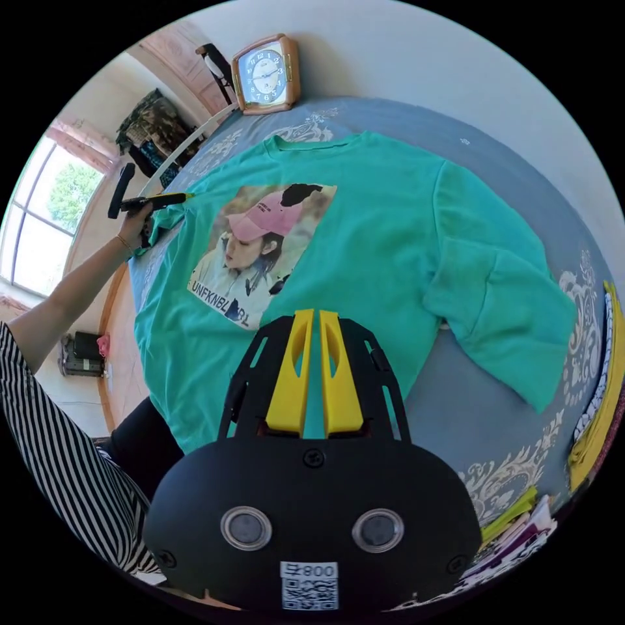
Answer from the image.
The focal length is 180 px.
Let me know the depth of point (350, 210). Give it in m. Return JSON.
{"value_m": 0.214}
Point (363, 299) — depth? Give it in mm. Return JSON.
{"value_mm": 192}
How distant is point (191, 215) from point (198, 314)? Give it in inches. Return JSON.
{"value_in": 9.9}
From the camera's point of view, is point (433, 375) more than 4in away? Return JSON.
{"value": true}
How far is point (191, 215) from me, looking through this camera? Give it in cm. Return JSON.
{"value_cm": 32.0}
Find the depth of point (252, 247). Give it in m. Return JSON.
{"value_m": 0.255}
